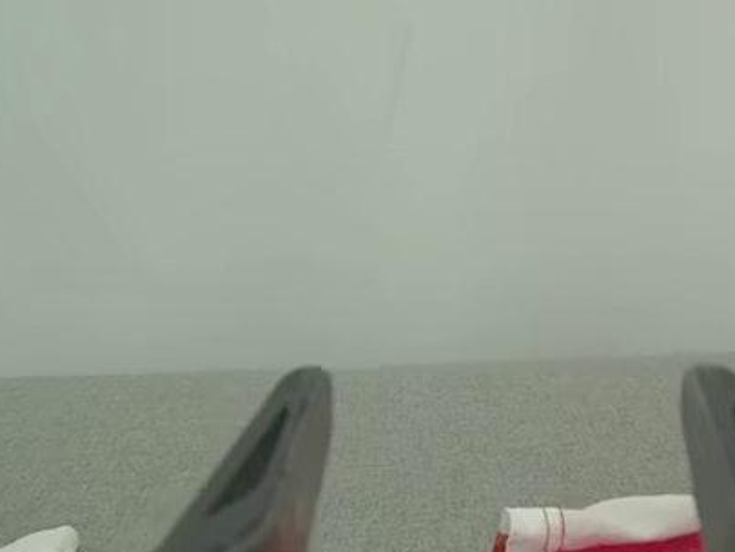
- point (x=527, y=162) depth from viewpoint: 55.7 centimetres.
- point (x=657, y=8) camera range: 52.3 centimetres.
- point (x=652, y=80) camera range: 53.8 centimetres.
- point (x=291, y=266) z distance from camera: 58.3 centimetres.
